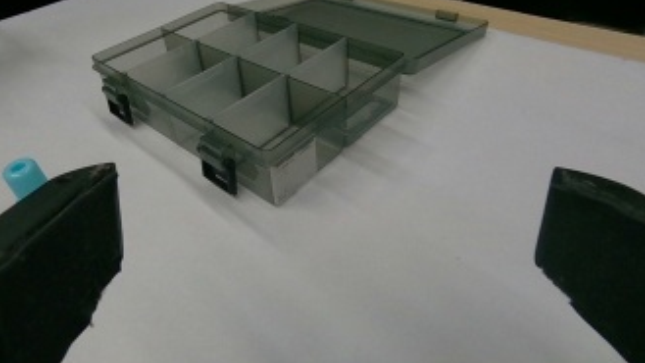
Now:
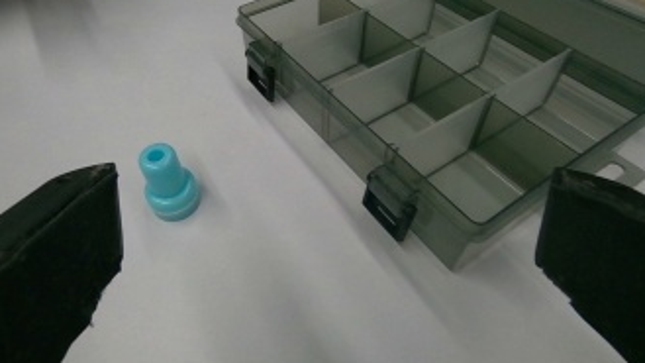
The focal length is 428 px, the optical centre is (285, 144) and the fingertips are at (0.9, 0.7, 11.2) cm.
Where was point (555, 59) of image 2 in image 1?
[334, 46]
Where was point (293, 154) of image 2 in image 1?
[151, 158]
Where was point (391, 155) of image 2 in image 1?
[210, 127]
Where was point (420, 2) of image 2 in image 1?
[243, 30]
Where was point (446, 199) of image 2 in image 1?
[244, 141]
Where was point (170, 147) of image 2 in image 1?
[32, 159]
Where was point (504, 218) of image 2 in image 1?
[288, 144]
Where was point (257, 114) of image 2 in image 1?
[122, 138]
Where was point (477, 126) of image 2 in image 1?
[287, 103]
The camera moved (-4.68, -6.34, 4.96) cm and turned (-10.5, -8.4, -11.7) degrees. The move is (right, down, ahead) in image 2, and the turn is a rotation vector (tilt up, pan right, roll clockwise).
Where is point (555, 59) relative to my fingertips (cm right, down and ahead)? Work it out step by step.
Same point in image 1: (334, 46)
Lens distortion: small
With the camera's turn undone = (334, 46) rotated by (10.5, 8.4, 11.7) degrees = (433, -25)
Shift in x = 433 - 555 = -122 px
Pixels from centre = 433 - 285 = 148 px
Depth = (focal length * move right - pixels from centre * move ahead) / shift = (428 * (-4.68) - 148 * 4.96) / (-122) = (-2003.04 - 734.08) / (-122) = -2737.12 / (-122) = 22.4 cm
Right of the camera ~ 14.3 cm
Down from the camera ~ -4.5 cm
From the fingertips = (right, down, depth) - fingertips = (14.3, -4.5, 22.4) - (0.9, 0.7, 11.2) = (13.4, -5.2, 11.2) cm
Would closing now pinch that exact spot? no
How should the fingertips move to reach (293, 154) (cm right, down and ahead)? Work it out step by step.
Same point in image 1: (151, 158)
Lens distortion: small
With the camera's turn undone = (151, 158) rotated by (10.5, 8.4, 11.7) degrees = (223, 60)
Shift in y = 60 - 154 = -94 px
Pixels from centre = 60 - 144 = -84 px
Depth = (focal length * move down - pixels from centre * move ahead) / shift = (428 * (-6.34) - (-84) * 4.96) / (-94) = (-2713.52 - (-416.64)) / (-94) = -2296.88 / (-94) = 24.4 cm
Right of the camera = (x - centre x) * depth / focal length = (293 - 285) * 24.4 / 428 = 0.5 cm
Down from the camera = (y - centre y) * depth / focal length = (154 - 144) * 24.4 / 428 = 0.6 cm
From the fingertips = (right, down, depth) - fingertips = (0.5, 0.6, 24.4) - (0.9, 0.7, 11.2) = (-0.4, -0.1, 13.2) cm
Would closing now pinch that exact spot? no
